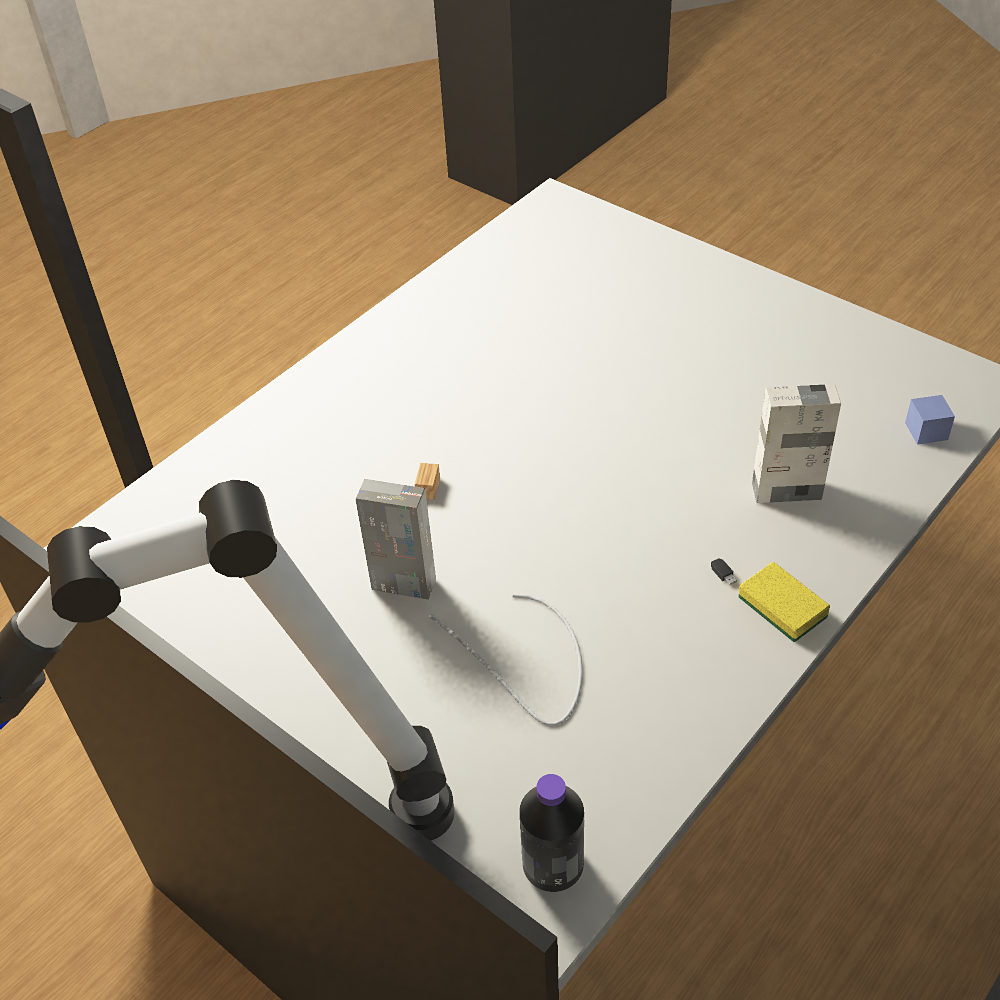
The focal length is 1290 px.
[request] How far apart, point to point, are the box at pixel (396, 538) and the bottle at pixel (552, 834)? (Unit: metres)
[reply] I'd say 0.46m.
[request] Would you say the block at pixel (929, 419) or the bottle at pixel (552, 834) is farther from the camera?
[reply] Farther: the block
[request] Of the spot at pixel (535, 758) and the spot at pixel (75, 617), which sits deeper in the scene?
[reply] The farther one is the spot at pixel (535, 758).
